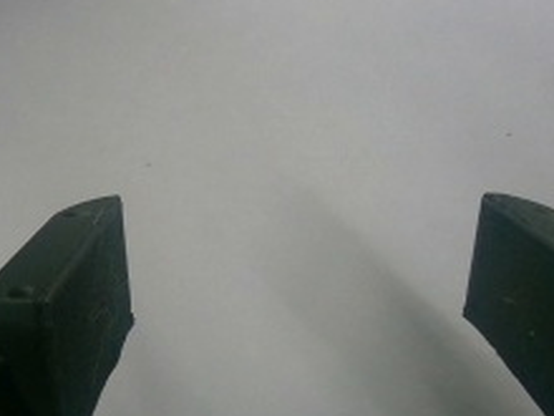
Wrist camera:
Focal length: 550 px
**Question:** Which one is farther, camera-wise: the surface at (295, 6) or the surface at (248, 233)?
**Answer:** the surface at (295, 6)

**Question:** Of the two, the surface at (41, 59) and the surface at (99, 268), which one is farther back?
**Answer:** the surface at (41, 59)

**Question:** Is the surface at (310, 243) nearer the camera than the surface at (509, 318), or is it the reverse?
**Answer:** the surface at (509, 318)

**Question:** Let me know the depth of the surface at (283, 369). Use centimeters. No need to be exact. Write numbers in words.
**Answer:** fourteen centimetres

